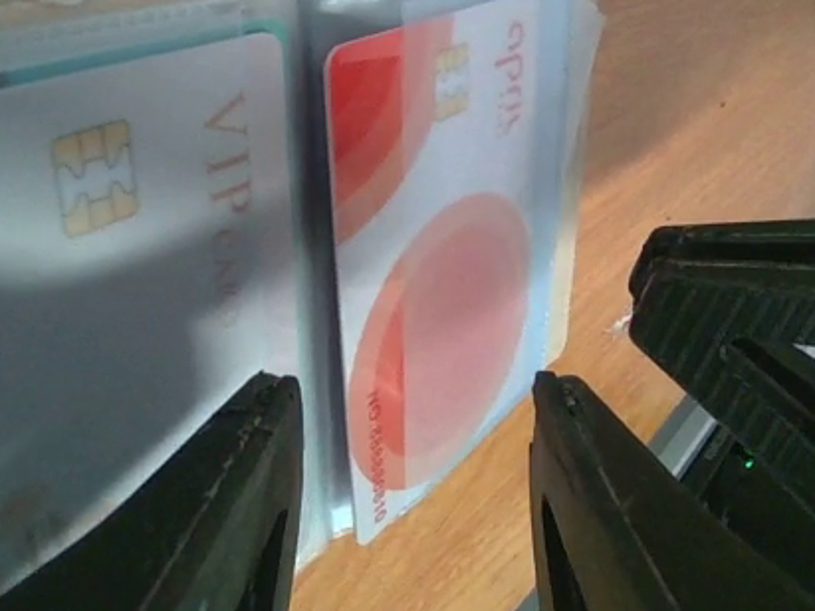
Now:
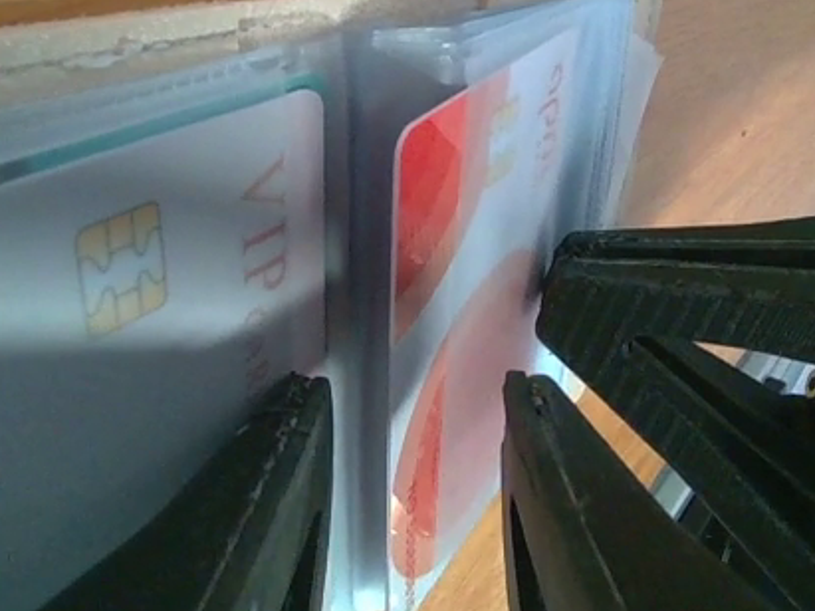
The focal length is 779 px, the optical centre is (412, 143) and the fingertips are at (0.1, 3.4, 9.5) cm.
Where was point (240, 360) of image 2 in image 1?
[211, 276]
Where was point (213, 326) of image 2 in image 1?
[183, 243]
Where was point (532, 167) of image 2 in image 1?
[494, 116]
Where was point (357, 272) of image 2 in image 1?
[316, 200]
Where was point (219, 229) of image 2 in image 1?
[185, 152]
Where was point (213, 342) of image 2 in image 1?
[184, 259]
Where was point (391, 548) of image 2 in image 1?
[353, 448]
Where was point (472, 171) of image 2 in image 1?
[417, 104]
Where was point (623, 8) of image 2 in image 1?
out of view
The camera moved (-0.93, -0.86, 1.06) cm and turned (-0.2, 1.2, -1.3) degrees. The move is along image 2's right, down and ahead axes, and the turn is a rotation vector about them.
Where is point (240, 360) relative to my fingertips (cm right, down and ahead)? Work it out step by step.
Match in image 1: (211, 276)
Lens distortion: small
Without the rotation = (211, 276) rotated by (0.2, -1.2, 1.3) degrees = (191, 269)
Parallax in y = 269 − 360 = -91 px
Pixels from centre = 269 − 143 = 126 px
Depth = (focal length × move down − pixels from centre × move ahead) ÷ parallax = (779 × (-0.86) − 126 × 1.06) ÷ (-91) = (-669.94 − 133.56) ÷ (-91) = -803.5 ÷ (-91) = 8.8 cm
Right of the camera = (x − centre x) × depth ÷ focal length = (240 − 412) × 8.8 ÷ 779 = -1.9 cm
Down from the camera = (y − centre y) × depth ÷ focal length = (360 − 143) × 8.8 ÷ 779 = 2.5 cm
From the fingertips = (right, down, depth) − fingertips = (-1.9, 2.5, 8.8) − (0.1, 3.4, 9.5) = (-2.0, -0.9, -0.7) cm
Would the fingertips close on that exact spot? maybe
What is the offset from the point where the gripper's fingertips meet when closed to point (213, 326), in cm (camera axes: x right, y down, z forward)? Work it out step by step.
Match in image 1: (183, 243)
Lens distortion: small
Without the rotation = (183, 243) rotated by (0.2, -1.2, 1.3) degrees = (163, 235)
Parallax in y = 235 − 326 = -91 px
Pixels from centre = 235 − 143 = 92 px
Depth = (focal length × move down − pixels from centre × move ahead) ÷ parallax = (779 × (-0.86) − 92 × 1.06) ÷ (-91) = (-669.94 − 97.52) ÷ (-91) = -767.46 ÷ (-91) = 8.4 cm
Right of the camera = (x − centre x) × depth ÷ focal length = (213 − 412) × 8.4 ÷ 779 = -2.1 cm
Down from the camera = (y − centre y) × depth ÷ focal length = (326 − 143) × 8.4 ÷ 779 = 2.0 cm
From the fingertips = (right, down, depth) − fingertips = (-2.1, 2.0, 8.4) − (0.1, 3.4, 9.5) = (-2.2, -1.4, -1.1) cm
Would the fingertips close on that exact spot? maybe
